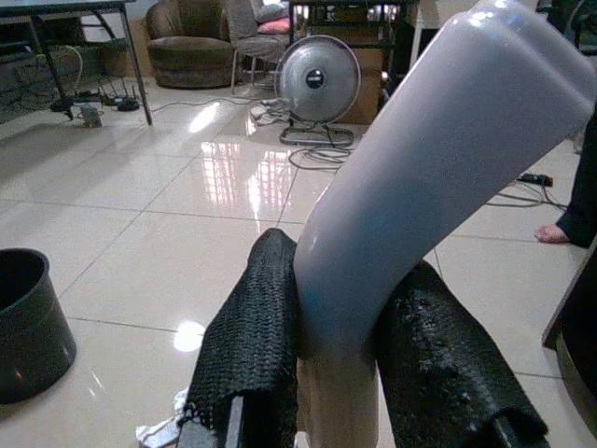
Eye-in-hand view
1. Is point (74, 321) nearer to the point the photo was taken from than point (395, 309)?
Nope
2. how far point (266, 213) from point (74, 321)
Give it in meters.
0.648 m
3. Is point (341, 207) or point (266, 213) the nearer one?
Point (341, 207)
